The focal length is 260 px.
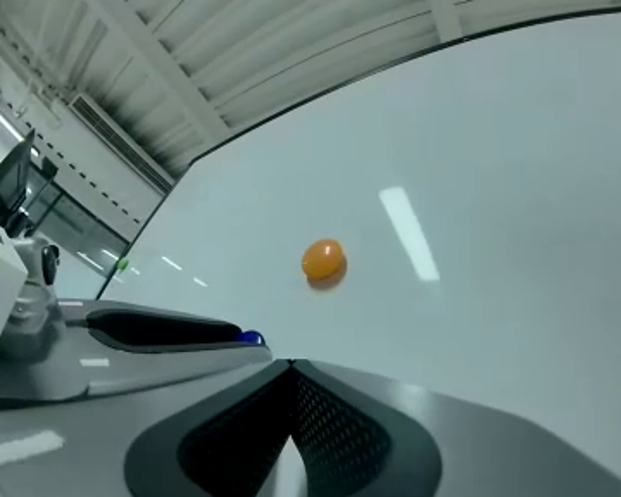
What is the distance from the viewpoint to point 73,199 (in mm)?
3261

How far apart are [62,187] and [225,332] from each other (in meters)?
4.884

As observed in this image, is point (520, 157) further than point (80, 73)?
No

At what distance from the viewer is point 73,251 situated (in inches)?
129.74

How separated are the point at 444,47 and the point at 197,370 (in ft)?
1.377

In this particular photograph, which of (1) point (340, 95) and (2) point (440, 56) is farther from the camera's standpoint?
(1) point (340, 95)

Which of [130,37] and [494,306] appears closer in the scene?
[494,306]

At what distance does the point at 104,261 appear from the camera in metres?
3.741

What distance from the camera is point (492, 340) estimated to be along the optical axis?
98 millimetres

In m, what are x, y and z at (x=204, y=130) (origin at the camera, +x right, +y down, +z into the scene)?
(-0.774, -0.865, 1.719)

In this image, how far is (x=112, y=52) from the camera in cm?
140.3

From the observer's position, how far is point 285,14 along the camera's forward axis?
1105 mm

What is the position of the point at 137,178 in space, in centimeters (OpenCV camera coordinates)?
(-171.3, -68.3, 222.9)

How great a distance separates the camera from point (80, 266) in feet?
11.050

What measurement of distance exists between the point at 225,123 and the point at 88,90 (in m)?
1.531

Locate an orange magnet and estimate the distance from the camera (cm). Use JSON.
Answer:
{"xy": [321, 261], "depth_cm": 16.3}

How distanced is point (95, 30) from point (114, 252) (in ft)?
12.043

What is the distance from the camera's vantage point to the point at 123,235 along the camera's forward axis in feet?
12.734
